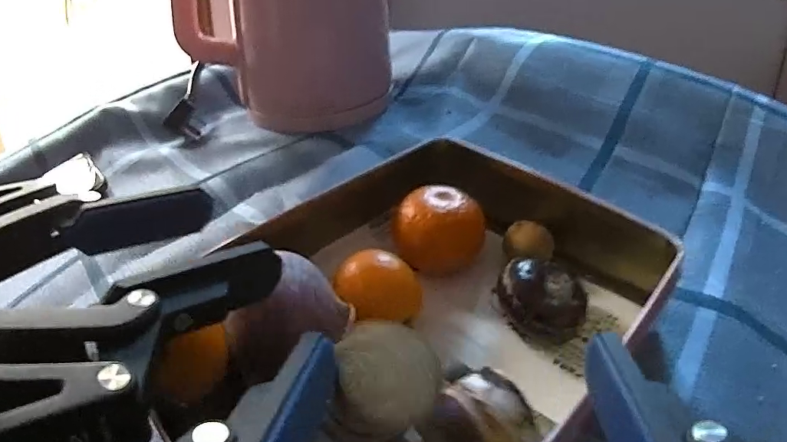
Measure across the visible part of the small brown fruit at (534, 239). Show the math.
Actual size ≈ 2.5 cm
Edges: (504, 239), (553, 239)
Size in the image = 553 - 504 = 49 px
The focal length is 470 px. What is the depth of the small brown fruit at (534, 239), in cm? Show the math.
Distance from the camera = focal length * actual size / size in the image = 470 * 2.5 / 49 = 24.0 cm
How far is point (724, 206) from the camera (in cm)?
27.8
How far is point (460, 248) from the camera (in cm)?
22.5
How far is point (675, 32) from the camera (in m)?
1.478
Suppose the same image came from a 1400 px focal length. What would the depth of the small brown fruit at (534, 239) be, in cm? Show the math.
Distance from the camera = focal length * actual size / size in the image = 1400 * 2.5 / 49 = 71.4 cm
